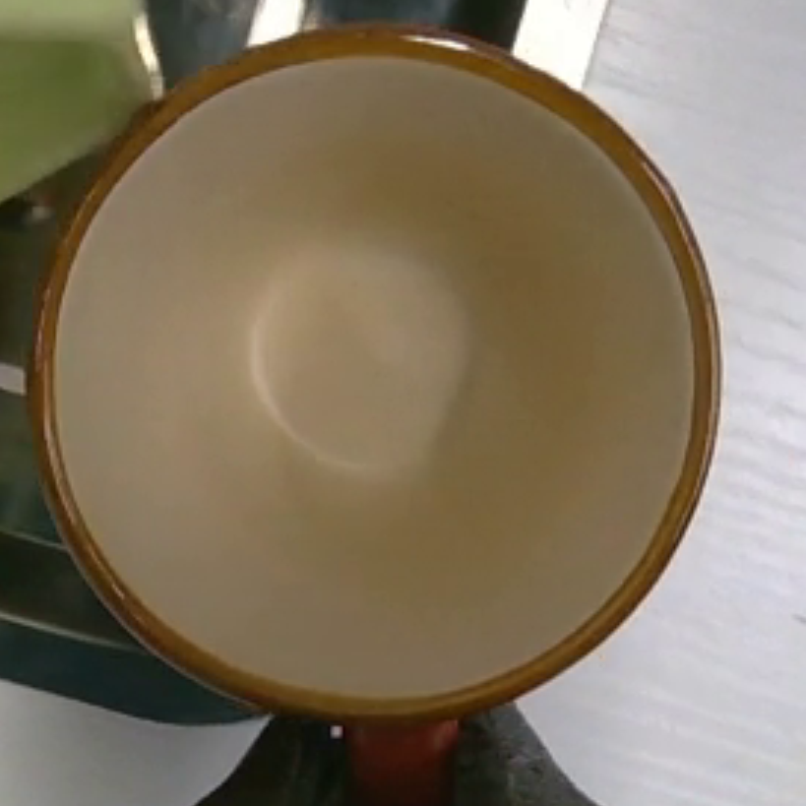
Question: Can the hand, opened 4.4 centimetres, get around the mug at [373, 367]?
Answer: no

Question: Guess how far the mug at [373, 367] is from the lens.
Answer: roughly 12.5 centimetres

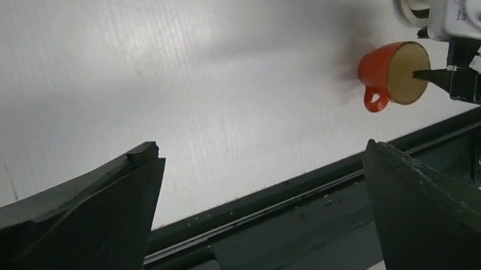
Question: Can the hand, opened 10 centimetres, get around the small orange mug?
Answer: yes

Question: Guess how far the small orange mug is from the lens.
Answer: roughly 35.6 centimetres

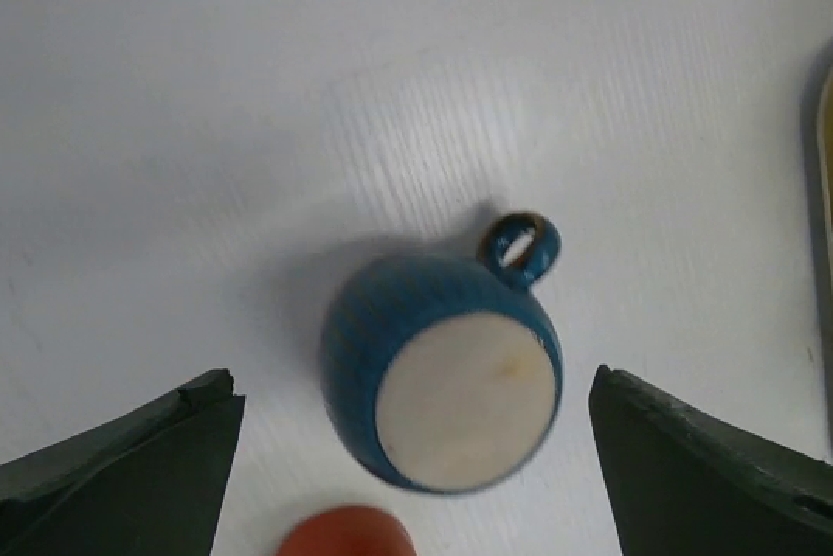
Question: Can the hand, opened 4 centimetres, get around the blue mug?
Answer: no

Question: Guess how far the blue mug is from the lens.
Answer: roughly 18.9 centimetres

